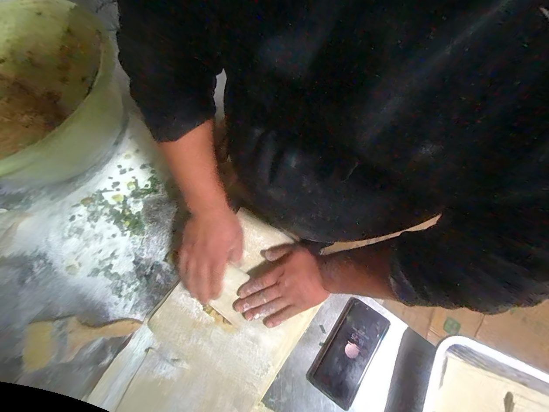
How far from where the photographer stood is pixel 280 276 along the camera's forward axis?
0.441 metres

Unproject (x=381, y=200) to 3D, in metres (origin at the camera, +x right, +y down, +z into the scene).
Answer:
(0.162, -0.008, 0.385)

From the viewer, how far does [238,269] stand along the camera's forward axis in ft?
1.558

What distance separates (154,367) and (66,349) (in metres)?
0.159

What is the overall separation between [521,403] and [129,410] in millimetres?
635

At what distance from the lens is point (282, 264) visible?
0.448 metres

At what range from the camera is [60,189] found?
566mm

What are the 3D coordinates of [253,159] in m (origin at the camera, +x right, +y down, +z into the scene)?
(-0.034, -0.076, 0.417)

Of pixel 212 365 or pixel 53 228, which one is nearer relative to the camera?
pixel 212 365

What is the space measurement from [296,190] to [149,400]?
1.434ft

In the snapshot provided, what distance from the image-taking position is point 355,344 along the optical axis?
1.477 feet

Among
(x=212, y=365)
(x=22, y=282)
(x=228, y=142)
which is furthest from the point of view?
(x=22, y=282)

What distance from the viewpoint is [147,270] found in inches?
19.74

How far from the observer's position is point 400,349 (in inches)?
17.28

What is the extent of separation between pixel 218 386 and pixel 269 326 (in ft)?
0.440

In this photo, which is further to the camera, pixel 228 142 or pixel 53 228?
pixel 53 228

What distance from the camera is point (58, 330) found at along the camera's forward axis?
452mm

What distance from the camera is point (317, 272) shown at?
1.394 ft

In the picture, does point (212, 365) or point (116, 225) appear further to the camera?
point (116, 225)

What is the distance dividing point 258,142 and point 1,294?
0.574 metres

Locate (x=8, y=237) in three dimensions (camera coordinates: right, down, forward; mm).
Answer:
(-550, 65, 524)

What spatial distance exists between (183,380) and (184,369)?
0.018 m

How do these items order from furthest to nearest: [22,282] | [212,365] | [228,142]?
[22,282] > [212,365] > [228,142]
